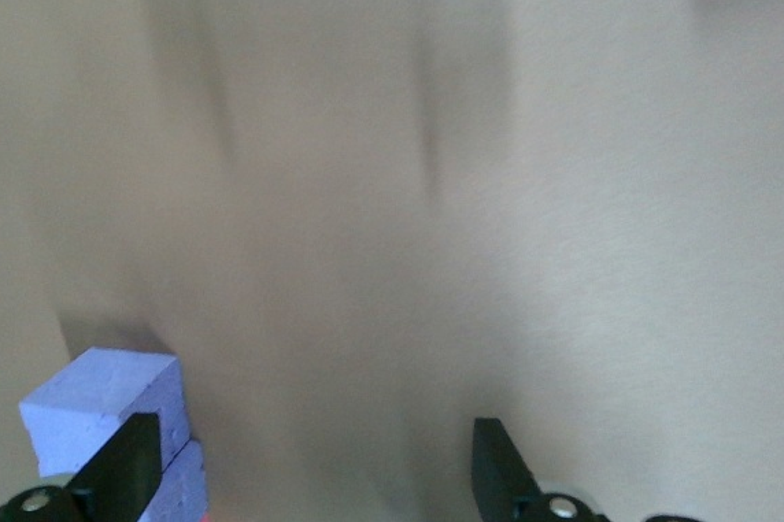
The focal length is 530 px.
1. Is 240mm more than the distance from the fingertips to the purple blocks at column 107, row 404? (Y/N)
Y
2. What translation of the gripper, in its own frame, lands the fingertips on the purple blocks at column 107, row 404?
left: 119mm, down: 33mm, forward: 114mm
